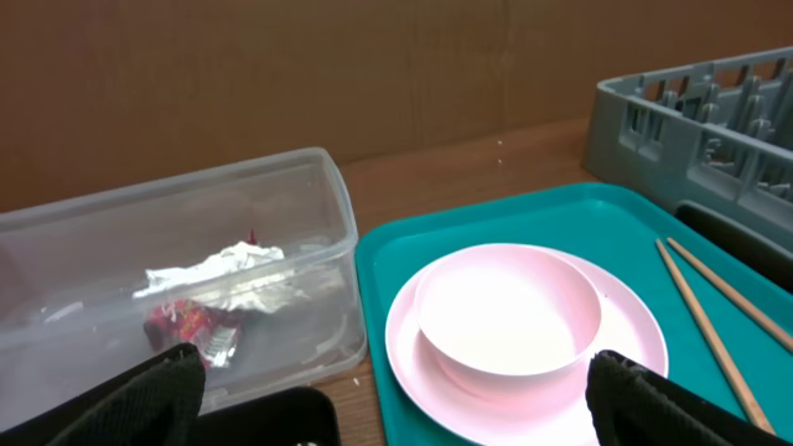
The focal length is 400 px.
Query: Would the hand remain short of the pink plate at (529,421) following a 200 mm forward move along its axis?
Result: No.
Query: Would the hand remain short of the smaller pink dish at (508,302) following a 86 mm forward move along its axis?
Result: Yes.
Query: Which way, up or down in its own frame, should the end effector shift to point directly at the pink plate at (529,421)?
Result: Down.
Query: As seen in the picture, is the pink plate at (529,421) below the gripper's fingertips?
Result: Yes.
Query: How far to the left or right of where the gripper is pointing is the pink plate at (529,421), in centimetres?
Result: Right by 8.0 cm.
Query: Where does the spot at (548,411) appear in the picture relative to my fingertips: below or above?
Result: Below.
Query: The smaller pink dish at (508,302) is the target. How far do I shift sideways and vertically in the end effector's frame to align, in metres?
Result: Right by 0.088 m, down by 0.123 m.
